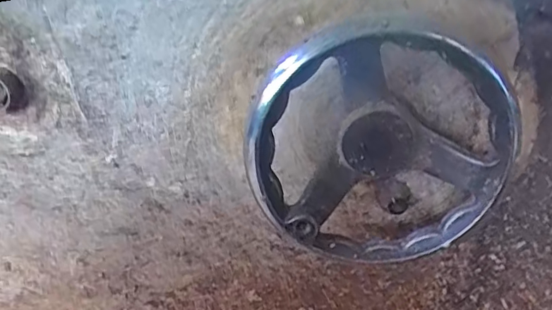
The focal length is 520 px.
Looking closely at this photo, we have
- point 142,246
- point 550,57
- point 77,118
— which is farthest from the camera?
point 142,246

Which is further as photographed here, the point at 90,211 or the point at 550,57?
the point at 90,211

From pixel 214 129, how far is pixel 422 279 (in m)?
0.20

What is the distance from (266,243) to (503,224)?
0.18 m

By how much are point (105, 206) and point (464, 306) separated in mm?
300

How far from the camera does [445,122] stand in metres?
0.36

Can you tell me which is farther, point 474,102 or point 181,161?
point 181,161

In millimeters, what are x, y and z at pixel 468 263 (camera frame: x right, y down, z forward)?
(150, 85, 410)

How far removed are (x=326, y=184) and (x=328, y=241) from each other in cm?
3.9

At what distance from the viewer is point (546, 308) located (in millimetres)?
425

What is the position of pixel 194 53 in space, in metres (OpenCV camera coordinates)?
(-0.052, -0.065, 0.335)

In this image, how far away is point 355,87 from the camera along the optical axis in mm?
312

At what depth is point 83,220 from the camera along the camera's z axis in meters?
0.41

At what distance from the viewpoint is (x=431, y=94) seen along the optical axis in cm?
34.6

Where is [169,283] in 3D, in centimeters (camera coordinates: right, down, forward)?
(-8.9, 10.7, 43.6)

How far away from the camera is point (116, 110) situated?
36.5 centimetres

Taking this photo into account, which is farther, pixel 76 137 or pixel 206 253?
pixel 206 253

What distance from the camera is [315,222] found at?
1.115 ft

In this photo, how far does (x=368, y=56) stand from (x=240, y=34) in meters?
0.08

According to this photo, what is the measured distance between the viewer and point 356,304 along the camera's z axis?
436 mm

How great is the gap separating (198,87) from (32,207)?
17.3 centimetres

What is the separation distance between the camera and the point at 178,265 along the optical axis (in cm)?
42.8

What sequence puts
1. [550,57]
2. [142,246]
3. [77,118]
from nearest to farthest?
1. [550,57]
2. [77,118]
3. [142,246]
